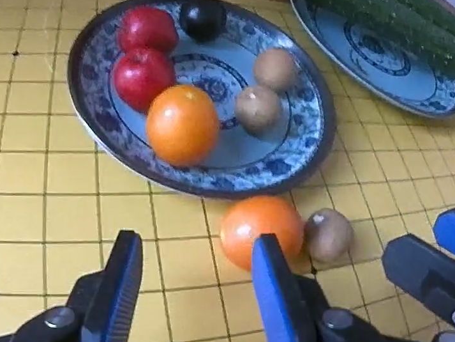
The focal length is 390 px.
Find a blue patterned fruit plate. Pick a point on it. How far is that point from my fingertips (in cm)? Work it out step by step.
Where the fingertips would meet: at (193, 243), depth ~ 13.1 cm
Blue patterned fruit plate: at (244, 165), depth ~ 18.9 cm
Forward = object depth - fingertip depth = 18.9 - 13.1 = 5.8 cm
Right of the fingertips ~ 2.5 cm
Down from the fingertips ~ -2.3 cm
Total distance = sqrt(forward**2 + right**2 + down**2) = sqrt(5.8**2 + 2.5**2 + (-2.3)**2) = 6.7 cm
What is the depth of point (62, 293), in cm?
13.7
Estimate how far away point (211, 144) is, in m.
0.167
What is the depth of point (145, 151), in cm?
17.7
